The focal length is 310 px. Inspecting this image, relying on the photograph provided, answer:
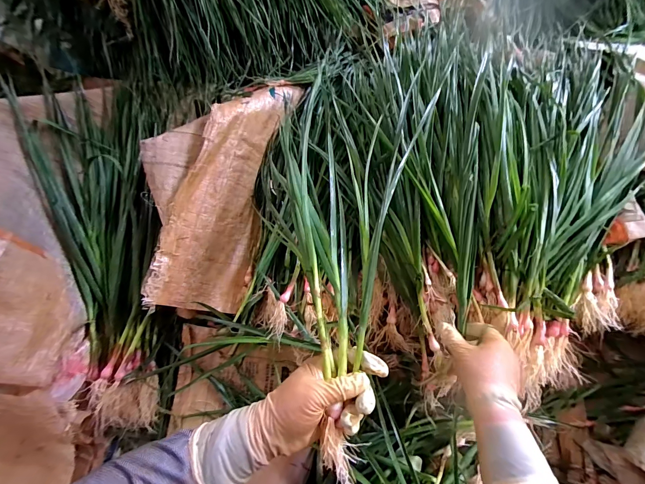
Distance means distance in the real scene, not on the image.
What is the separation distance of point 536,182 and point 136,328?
674 millimetres

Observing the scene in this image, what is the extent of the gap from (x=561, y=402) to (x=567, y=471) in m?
0.110

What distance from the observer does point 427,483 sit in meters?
0.436

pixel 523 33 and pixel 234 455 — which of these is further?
pixel 523 33

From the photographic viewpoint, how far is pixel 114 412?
50.6 cm

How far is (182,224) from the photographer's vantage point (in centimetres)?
52.2

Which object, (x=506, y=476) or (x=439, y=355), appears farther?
(x=439, y=355)

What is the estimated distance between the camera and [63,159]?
600 millimetres

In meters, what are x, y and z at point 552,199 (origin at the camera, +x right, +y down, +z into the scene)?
(0.325, -0.059, 0.433)

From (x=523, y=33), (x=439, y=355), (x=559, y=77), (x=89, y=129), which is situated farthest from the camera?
(x=523, y=33)

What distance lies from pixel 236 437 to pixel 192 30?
66.9 centimetres

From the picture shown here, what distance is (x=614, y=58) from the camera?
1.808 ft

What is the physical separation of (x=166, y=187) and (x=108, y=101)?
0.279 metres

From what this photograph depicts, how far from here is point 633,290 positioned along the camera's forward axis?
1.596ft

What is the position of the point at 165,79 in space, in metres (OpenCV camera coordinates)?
(-0.310, -0.320, 0.623)

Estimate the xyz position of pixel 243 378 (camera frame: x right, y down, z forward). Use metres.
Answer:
(-0.139, 0.241, 0.544)

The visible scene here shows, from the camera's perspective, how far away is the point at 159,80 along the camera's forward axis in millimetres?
637

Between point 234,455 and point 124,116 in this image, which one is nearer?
point 234,455

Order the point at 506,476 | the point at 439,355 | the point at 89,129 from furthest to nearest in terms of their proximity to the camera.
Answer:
the point at 89,129 → the point at 439,355 → the point at 506,476

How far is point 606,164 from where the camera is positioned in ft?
1.622

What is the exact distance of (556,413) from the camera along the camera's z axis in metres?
0.497

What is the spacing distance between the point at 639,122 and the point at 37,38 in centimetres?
122.0

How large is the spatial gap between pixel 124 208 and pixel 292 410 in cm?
51.8
